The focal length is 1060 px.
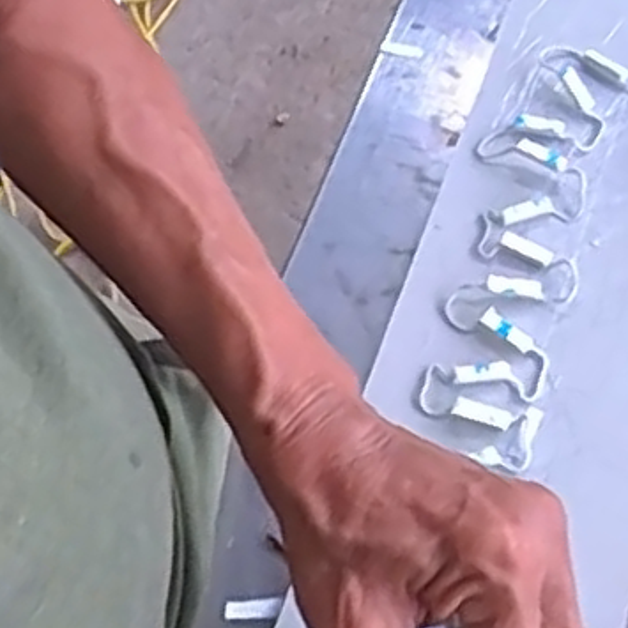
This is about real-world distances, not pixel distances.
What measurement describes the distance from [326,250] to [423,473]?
225mm

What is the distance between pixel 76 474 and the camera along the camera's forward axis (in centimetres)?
30.1

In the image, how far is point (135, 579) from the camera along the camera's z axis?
0.323m

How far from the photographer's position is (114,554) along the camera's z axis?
0.310 meters

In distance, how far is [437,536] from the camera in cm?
32.4

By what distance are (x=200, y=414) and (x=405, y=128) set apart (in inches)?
7.76

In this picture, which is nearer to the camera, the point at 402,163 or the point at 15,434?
the point at 15,434

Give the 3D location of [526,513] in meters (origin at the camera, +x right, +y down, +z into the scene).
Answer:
(0.065, 0.060, 0.328)

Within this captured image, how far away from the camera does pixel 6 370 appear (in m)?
0.297

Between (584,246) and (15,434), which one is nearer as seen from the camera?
(15,434)

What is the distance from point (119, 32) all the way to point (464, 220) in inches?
8.70

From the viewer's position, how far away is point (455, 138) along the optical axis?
0.562m

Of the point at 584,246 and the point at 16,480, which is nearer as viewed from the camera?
the point at 16,480

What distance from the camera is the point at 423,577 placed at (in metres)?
0.324

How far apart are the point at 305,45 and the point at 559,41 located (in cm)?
98.4

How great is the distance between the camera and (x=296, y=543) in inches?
13.55

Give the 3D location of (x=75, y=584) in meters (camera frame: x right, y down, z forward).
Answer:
(-0.064, 0.071, 0.297)

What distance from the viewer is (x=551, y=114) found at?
55.6 cm

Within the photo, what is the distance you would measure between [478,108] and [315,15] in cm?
103.3

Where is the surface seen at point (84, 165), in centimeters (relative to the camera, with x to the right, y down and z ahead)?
(-8.1, -5.3, 37.6)

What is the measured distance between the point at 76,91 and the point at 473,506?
0.195m
